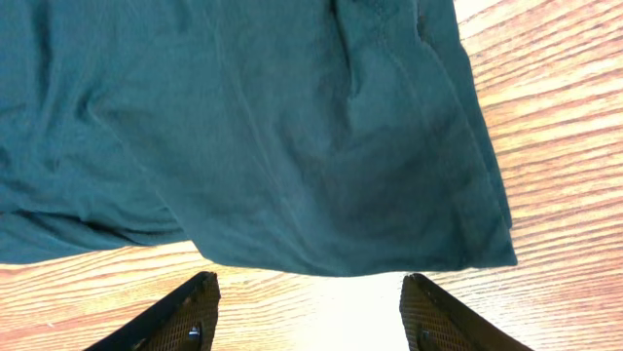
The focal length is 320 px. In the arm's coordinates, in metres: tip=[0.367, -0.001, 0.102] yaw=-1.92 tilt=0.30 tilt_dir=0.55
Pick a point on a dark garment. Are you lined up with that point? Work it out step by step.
Dark garment: pixel (260, 128)
Where the gripper would land: (351, 188)
Gap right in the image ≈ -0.060 m
Gap up in the image ≈ 0.037 m
Image right, in the arm's axes = (cos(yaw), sin(yaw)) = (cos(-1.92), sin(-1.92)) = (-0.342, -0.940)
Image up, in the arm's axes = (-sin(yaw), cos(yaw)) = (0.940, -0.342)
Move = gap right × image right + gap up × image up = -0.060 × (-0.342, -0.940) + 0.037 × (0.940, -0.342) = (0.055, 0.044) m
Target = tip + move = (0.367, -0.001) + (0.055, 0.044) = (0.422, 0.043) m
Distance to move = √(0.055² + 0.044²) = 0.070 m
Lined up (within 0.02 m)? 0.070 ≥ 0.02, so no
